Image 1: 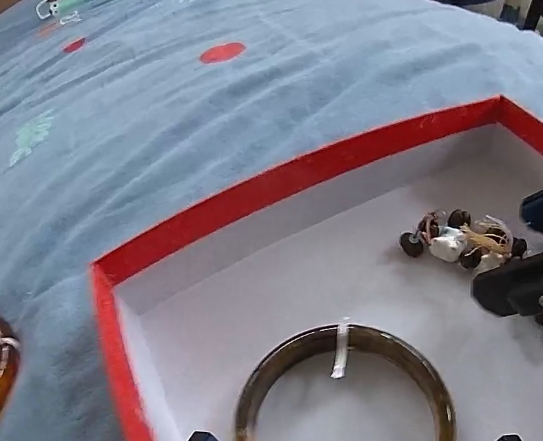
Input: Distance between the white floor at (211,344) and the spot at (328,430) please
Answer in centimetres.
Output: 5.8 cm
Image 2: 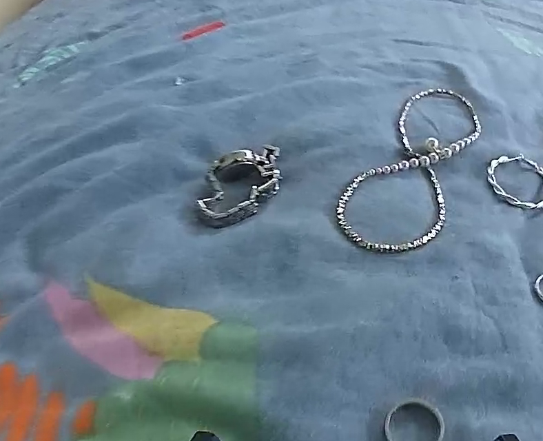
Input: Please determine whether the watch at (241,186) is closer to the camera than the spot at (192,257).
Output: no
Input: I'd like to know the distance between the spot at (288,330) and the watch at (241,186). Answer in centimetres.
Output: 8.3 cm
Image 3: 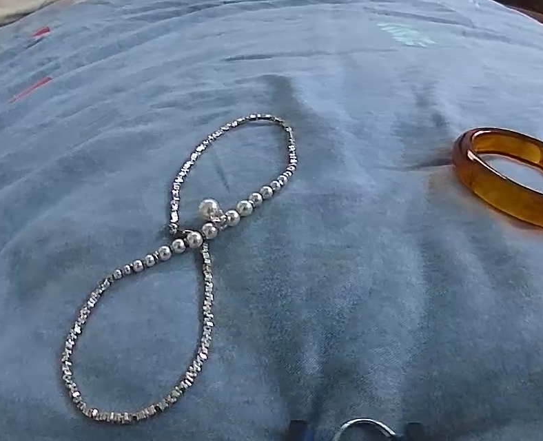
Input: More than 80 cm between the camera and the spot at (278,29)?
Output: no
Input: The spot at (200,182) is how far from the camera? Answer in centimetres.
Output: 17.9 cm
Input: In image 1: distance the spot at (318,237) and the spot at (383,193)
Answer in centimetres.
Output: 3.9 cm
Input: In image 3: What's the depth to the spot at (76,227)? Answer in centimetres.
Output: 16.7 cm
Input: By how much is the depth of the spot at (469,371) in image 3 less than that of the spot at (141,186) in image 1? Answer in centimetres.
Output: 13.7 cm
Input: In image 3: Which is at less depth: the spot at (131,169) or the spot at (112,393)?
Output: the spot at (112,393)
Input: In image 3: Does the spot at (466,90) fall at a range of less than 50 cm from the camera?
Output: yes
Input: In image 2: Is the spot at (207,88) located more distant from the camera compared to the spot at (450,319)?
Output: yes
